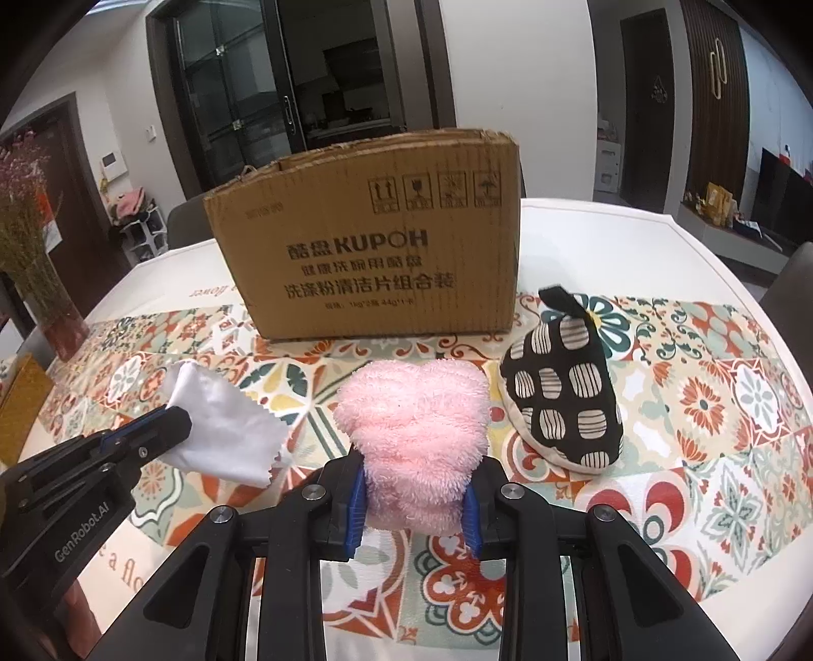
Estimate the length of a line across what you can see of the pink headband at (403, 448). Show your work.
Actual size ≈ 4.2 cm
Edge pixels: (354, 448), (488, 448)
Apparent size = 488 - 354 = 134 px
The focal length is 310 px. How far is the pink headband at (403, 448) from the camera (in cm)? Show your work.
Distance = focal length × actual size / apparent size = 310 × 4.2 / 134 = 9.7 cm
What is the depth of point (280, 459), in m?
0.197
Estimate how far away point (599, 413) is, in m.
0.138
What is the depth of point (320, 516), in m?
0.071
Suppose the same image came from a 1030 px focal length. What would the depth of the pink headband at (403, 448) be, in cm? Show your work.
Distance = focal length × actual size / apparent size = 1030 × 4.2 / 134 = 32.3 cm
